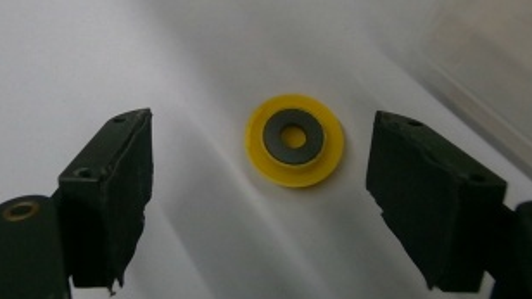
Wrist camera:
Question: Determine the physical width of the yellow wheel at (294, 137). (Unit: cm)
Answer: 2.9 centimetres.

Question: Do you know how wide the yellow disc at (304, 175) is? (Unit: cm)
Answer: 2.9 centimetres.

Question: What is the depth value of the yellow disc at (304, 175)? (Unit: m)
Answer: 0.110 metres.

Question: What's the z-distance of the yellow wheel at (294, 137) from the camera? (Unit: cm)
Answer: 11.6 centimetres.

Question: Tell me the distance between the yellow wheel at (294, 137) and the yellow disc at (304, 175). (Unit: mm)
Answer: 12 millimetres.

